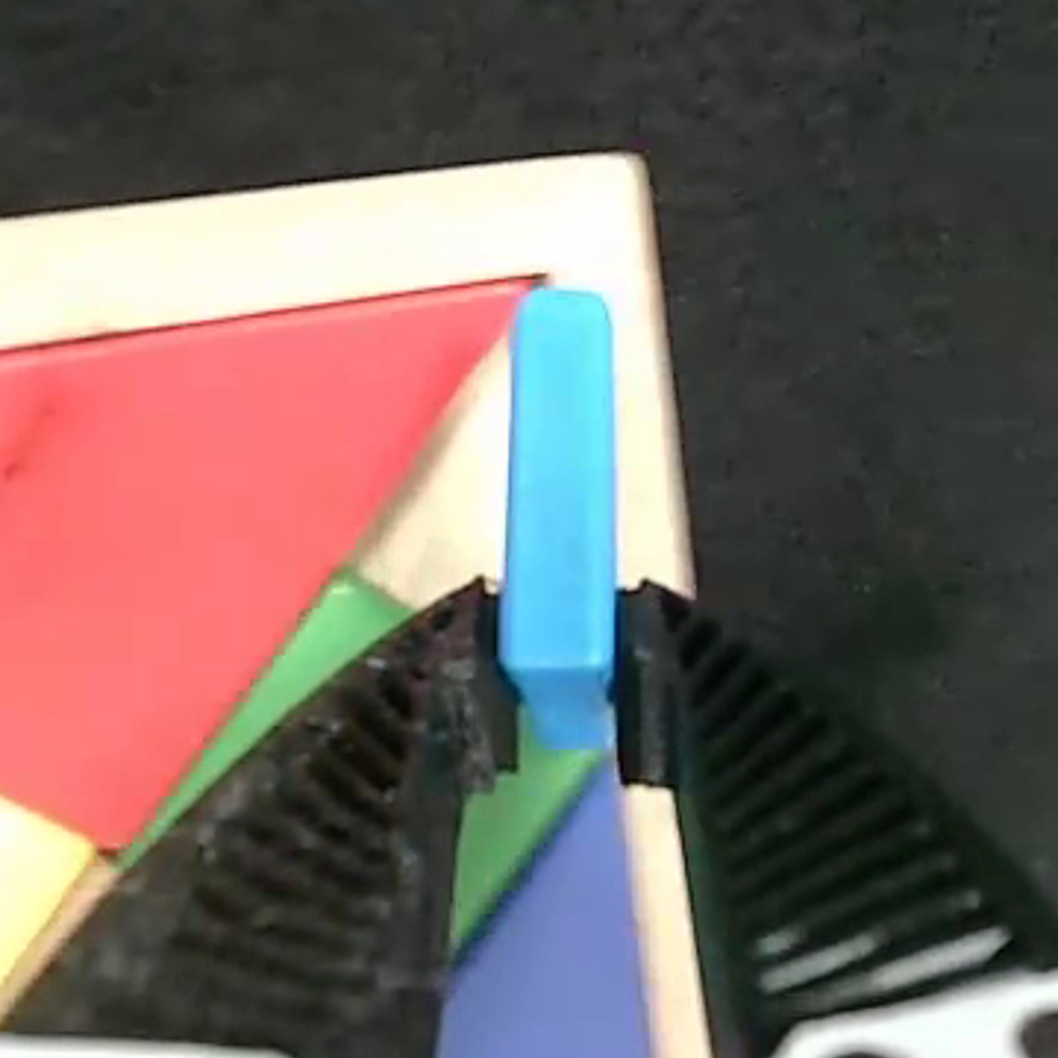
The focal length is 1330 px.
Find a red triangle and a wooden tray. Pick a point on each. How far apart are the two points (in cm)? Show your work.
Red triangle: pixel (57, 512), depth ~ 12.6 cm
Wooden tray: pixel (174, 233), depth ~ 12.7 cm
Offset across the image ~ 2.8 cm
Depth offset = 12.7 - 12.6 = 0.1 cm
Straight-line distance = sqrt(offset across the image**2 + depth offset**2) = sqrt(2.8**2 + 0.1**2) = 2.8 cm
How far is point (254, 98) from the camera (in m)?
0.13
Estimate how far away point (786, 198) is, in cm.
15.7
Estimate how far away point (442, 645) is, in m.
0.12
